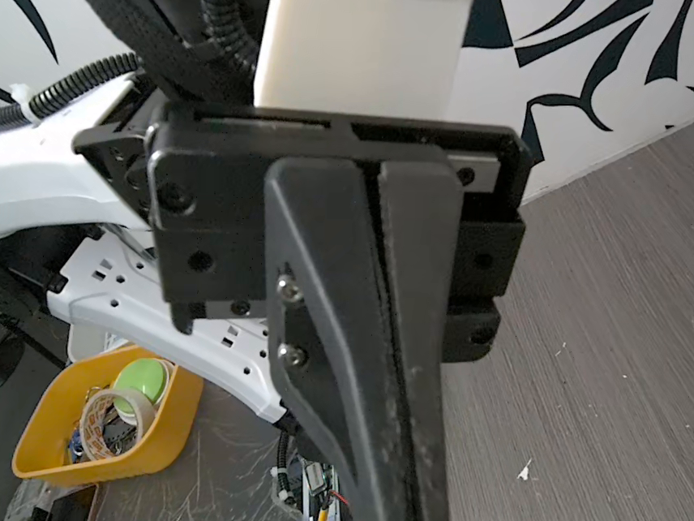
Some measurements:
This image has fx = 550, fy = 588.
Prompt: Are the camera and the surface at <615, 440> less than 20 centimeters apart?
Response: Nope

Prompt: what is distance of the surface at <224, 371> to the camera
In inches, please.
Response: 18.3

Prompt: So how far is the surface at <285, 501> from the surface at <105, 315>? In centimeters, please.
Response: 26.8

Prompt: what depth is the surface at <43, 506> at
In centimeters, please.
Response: 76.2

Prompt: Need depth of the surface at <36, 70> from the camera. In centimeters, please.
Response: 63.7

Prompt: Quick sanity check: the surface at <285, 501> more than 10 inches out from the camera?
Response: Yep

